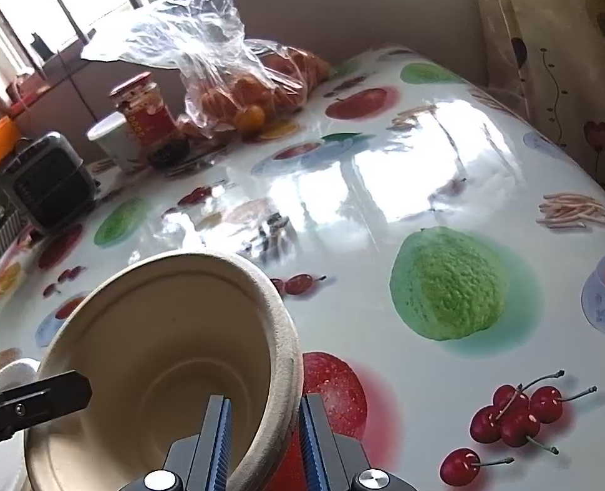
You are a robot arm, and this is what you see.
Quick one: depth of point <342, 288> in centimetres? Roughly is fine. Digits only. 24
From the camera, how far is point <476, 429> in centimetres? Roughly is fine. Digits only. 15
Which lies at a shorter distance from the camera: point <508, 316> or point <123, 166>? point <508, 316>
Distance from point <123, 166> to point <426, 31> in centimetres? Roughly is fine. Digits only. 60
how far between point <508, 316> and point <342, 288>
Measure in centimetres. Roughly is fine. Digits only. 11
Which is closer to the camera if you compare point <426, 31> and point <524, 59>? point <524, 59>
